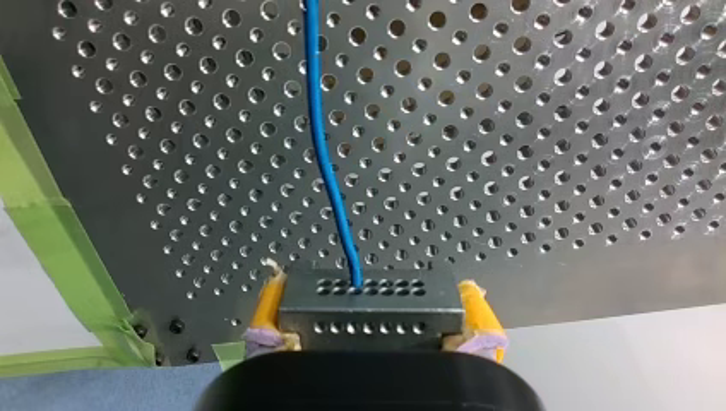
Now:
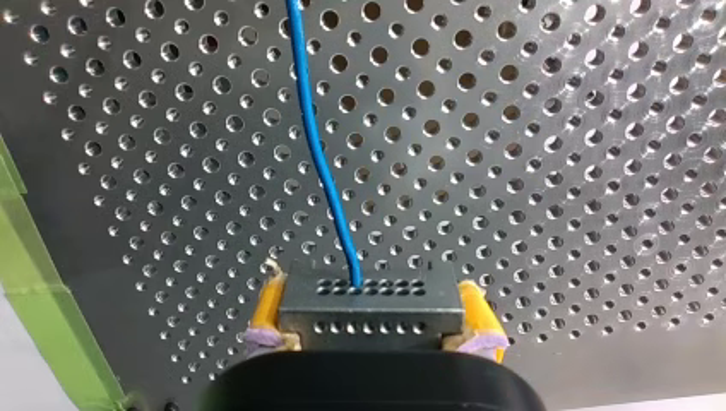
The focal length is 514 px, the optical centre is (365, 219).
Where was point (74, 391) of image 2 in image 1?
[80, 309]
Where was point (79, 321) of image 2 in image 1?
[82, 236]
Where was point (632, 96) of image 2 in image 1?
out of view
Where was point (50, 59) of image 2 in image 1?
out of view
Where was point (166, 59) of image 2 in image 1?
out of view
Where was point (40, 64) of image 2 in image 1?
out of view
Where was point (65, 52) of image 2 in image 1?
out of view
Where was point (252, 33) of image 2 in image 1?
out of view
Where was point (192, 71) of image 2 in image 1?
out of view
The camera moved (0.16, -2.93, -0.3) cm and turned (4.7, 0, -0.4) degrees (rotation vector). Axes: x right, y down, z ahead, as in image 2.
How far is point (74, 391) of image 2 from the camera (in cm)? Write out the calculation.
Same point in image 1: (80, 309)
Lens distortion: small
Without the rotation = (80, 309) rotated by (-4.7, 0, 0.4) degrees = (74, 351)
Disparity in y = 351 - 391 = -40 px
Pixels from centre = 351 - 219 = 132 px
Depth = (focal length × move down - pixels from centre × move ahead) / disparity = (514 × (-2.93) - 132 × (-0.3)) / (-40) = (-1506.02 - (-39.6)) / (-40) = -1466.42 / (-40) = 36.7 cm
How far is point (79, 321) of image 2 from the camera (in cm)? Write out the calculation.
Same point in image 1: (82, 236)
Lens distortion: small
Without the rotation = (82, 236) rotated by (-4.7, 0, 0.4) degrees = (80, 276)
Disparity in y = 276 - 321 = -45 px
Pixels from centre = 276 - 219 = 57 px
Depth = (focal length × move down - pixels from centre × move ahead) / disparity = (514 × (-2.93) - 57 × (-0.3)) / (-45) = (-1506.02 - (-17.1)) / (-45) = -1488.92 / (-45) = 33.1 cm
